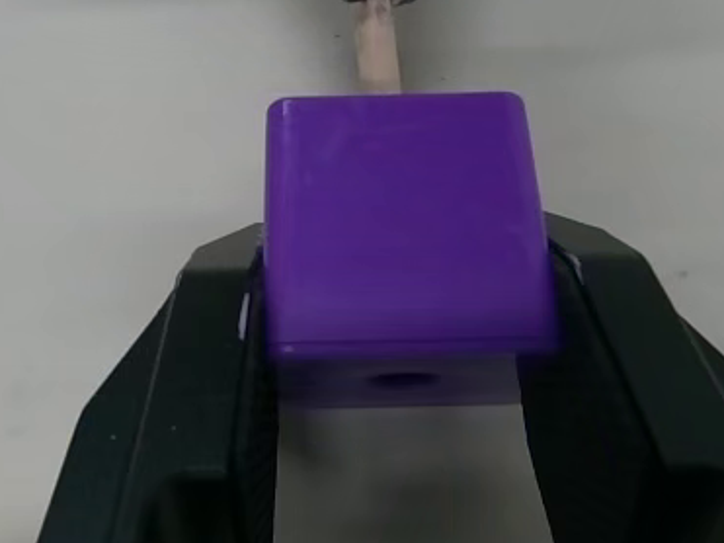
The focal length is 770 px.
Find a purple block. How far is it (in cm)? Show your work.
Location: (408, 293)
Opposite edges: (265, 253), (546, 245)
Size in the image = √((546 − 265)² + (253 − 245)²) = 281 px
Actual size ≈ 2.7 cm
Distance = focal length × actual size ÷ size in the image = 770 × 2.7 ÷ 281 = 7.4 cm
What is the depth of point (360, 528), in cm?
8.5
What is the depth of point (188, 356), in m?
0.065
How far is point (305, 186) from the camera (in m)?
0.077
